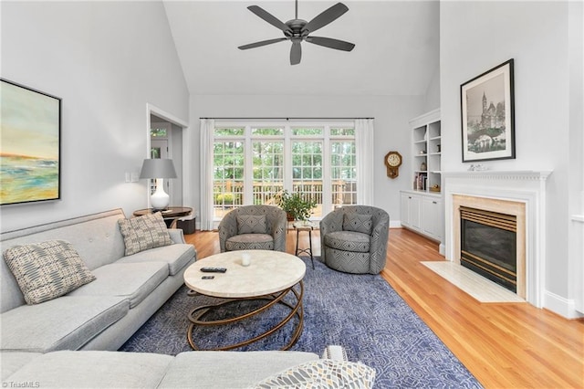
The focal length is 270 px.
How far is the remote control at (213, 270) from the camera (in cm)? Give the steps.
Opposite edges: (199, 269), (227, 270)
Actual size across the line of sight: about 21.8 cm
Apparent size = sqrt((227 - 199)^2 + (270 - 269)^2) = 28 px
Depth = focal length * actual size / apparent size = 270 * 21.8 / 28 = 210.2 cm
